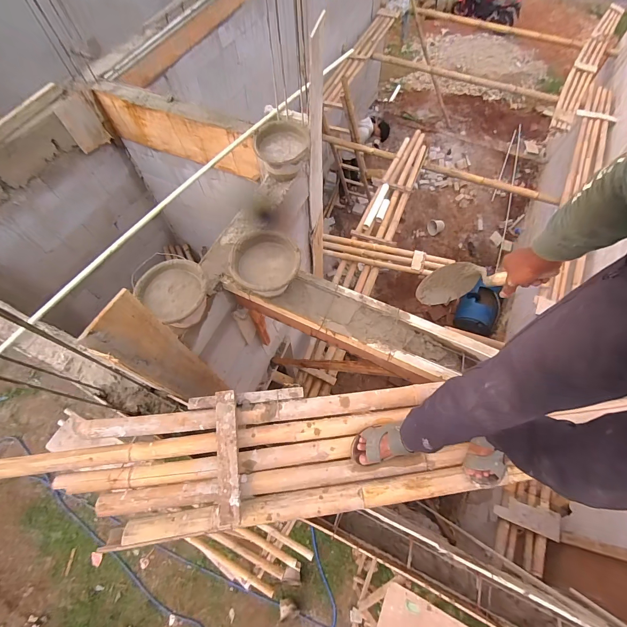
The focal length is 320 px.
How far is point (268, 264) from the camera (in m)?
1.168
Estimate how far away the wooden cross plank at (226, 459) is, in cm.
94.6
